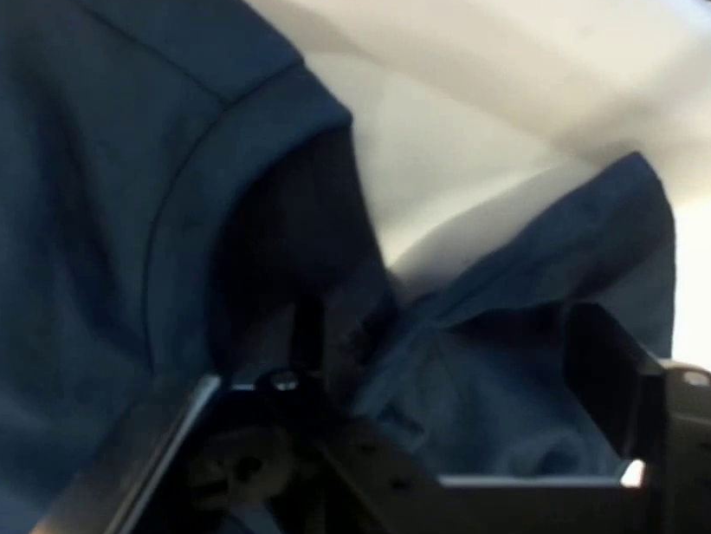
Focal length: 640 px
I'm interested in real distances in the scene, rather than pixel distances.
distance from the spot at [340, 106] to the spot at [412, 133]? 1.8 centimetres
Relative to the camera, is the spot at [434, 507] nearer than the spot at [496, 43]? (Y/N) Y
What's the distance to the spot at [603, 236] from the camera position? 15.3 centimetres
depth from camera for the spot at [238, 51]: 12.1 centimetres
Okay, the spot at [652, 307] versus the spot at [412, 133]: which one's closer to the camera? The spot at [412, 133]
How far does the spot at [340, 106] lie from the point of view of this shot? 13.3 centimetres
